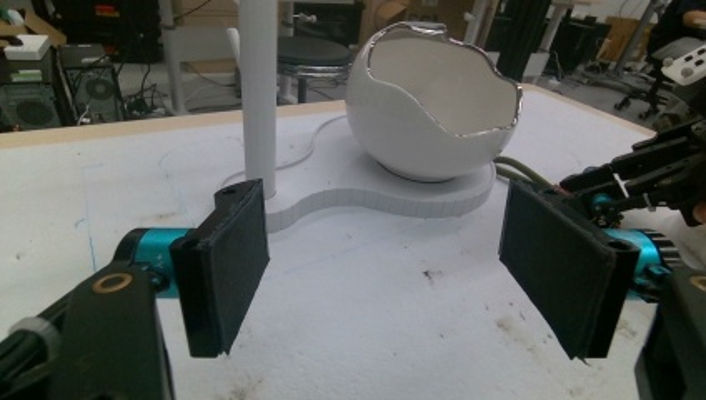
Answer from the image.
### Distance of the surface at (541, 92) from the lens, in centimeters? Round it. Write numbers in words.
sixty-four centimetres

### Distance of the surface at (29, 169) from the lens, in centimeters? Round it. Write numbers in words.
twenty-six centimetres

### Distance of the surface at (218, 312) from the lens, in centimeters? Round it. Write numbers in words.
seven centimetres

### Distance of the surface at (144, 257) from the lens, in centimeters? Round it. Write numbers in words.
eight centimetres

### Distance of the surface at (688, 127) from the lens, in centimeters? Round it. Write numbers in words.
twenty-seven centimetres

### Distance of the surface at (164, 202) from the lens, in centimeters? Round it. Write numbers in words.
twenty-five centimetres

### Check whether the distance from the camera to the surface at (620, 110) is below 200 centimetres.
no

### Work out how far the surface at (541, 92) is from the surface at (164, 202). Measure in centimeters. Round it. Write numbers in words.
sixty-three centimetres

